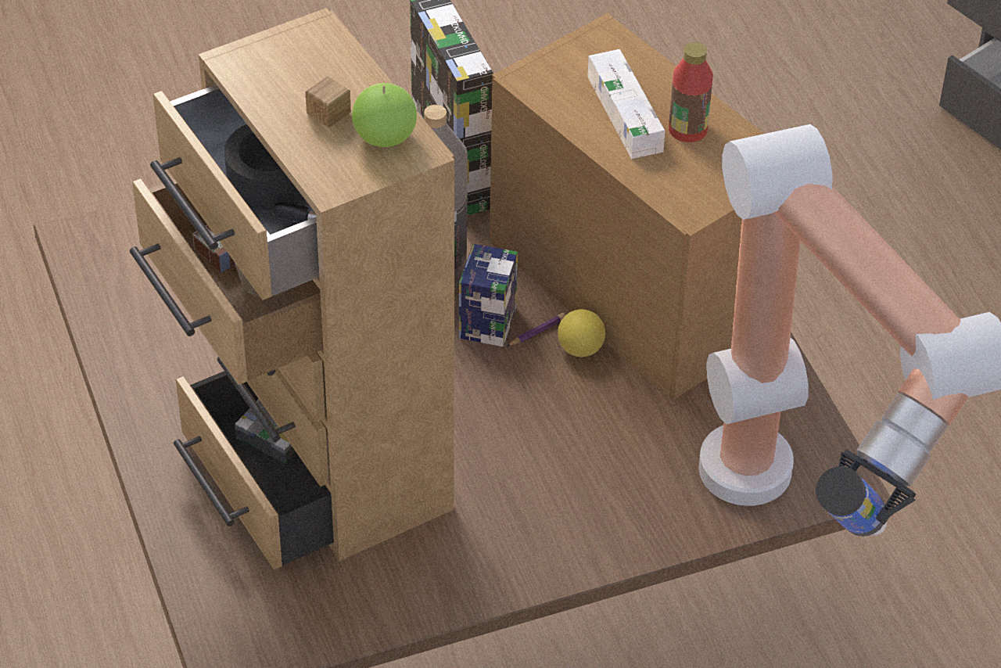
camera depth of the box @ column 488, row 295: 351 centimetres.
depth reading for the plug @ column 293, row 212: 300 centimetres.
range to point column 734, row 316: 322 centimetres.
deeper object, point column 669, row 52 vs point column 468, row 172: Point column 669, row 52.
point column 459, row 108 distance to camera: 360 centimetres.
